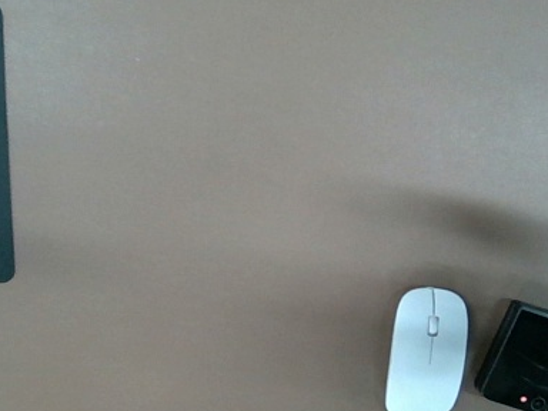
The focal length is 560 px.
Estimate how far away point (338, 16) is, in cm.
39.4
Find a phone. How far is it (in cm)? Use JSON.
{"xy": [525, 364], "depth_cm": 43.4}
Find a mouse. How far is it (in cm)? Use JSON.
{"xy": [428, 351], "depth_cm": 42.4}
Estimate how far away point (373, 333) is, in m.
0.447
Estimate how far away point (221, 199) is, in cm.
42.2
